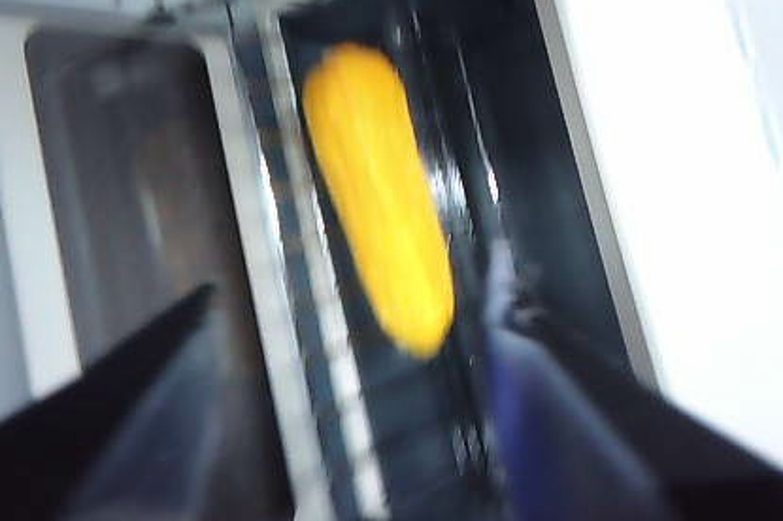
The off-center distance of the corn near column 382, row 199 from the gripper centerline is 0.009 m to the right.
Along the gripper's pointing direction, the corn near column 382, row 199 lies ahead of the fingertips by 0.208 m.
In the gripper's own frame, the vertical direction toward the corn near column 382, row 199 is down.
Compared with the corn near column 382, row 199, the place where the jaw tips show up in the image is lower.
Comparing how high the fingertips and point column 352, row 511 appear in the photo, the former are higher.
